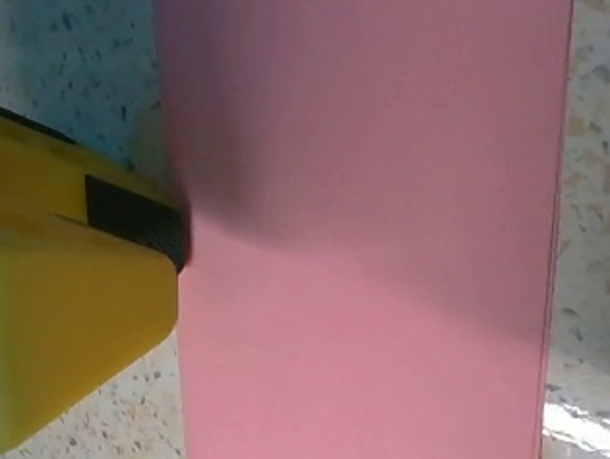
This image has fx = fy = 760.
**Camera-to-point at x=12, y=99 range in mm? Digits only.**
224

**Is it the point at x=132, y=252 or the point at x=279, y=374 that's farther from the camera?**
point at x=279, y=374

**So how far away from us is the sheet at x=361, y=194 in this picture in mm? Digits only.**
138

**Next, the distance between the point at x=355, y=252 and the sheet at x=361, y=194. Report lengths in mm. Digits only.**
11

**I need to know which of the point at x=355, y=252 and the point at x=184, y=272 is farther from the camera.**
point at x=184, y=272

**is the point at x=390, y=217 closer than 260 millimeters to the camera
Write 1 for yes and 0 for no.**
1

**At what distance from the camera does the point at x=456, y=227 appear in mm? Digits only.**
124

